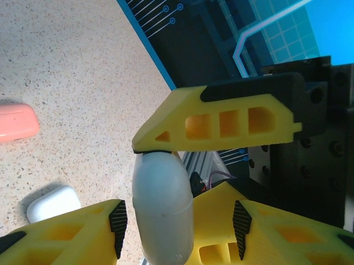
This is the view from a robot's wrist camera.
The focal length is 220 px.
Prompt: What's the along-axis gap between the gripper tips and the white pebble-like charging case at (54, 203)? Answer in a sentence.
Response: That'd be 0.119 m.

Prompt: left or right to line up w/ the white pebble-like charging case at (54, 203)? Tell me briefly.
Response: The white pebble-like charging case at (54, 203)? left.

